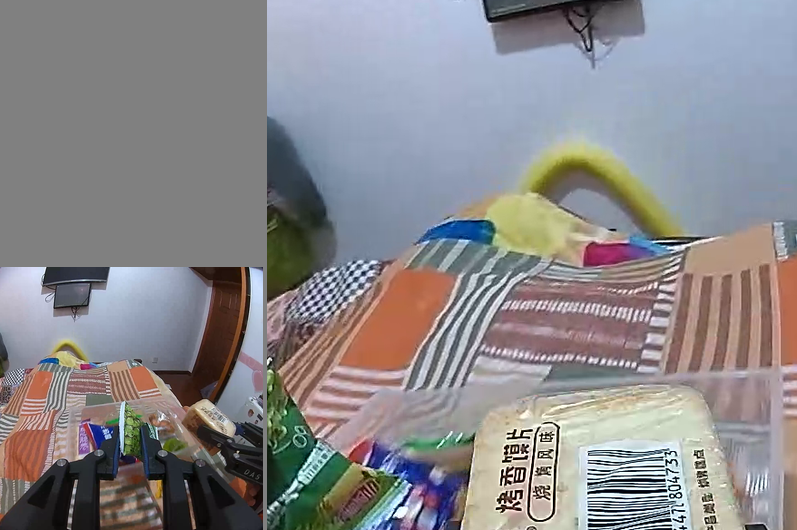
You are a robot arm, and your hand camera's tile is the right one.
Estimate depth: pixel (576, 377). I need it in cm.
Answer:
It's about 54.3 cm away.
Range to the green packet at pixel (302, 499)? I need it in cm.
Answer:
The camera is 15.9 cm from the green packet at pixel (302, 499).
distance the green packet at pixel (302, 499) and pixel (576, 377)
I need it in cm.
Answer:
The distance is about 40.5 cm.
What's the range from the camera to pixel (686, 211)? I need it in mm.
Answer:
Looks like 1544 mm.
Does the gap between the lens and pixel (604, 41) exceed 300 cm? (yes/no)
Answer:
No.
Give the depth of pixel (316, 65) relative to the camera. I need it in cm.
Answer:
Somewhere near 163.2 cm.
